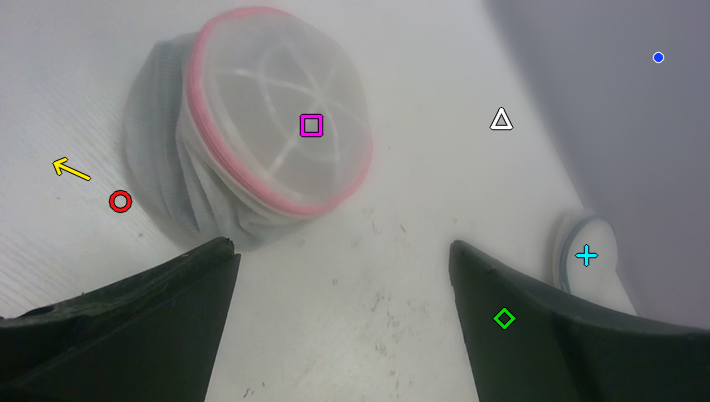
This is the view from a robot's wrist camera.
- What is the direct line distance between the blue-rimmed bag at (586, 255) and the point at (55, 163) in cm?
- The Euclidean distance from the blue-rimmed bag at (586, 255) to the point at (55, 163) measures 69.2 centimetres.
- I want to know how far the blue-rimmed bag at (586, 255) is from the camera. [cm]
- In this image, the depth of the blue-rimmed bag at (586, 255) is roughly 58.8 centimetres.
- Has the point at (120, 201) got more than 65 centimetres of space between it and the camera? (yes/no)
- no
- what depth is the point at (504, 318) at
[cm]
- In camera coordinates, the point at (504, 318) has a depth of 9.3 centimetres.
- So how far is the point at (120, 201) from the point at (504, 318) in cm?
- distance from the point at (120, 201) to the point at (504, 318) is roughly 29.1 centimetres
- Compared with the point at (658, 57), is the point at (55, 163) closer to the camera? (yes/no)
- yes
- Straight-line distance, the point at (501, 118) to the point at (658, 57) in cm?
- As the crow flies, the point at (501, 118) to the point at (658, 57) is 21.2 centimetres.
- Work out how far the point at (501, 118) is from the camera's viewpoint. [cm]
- Measured from the camera, the point at (501, 118) is 55.2 centimetres away.
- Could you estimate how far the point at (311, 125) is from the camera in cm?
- The camera's distance to the point at (311, 125) comes out to 24.5 centimetres.
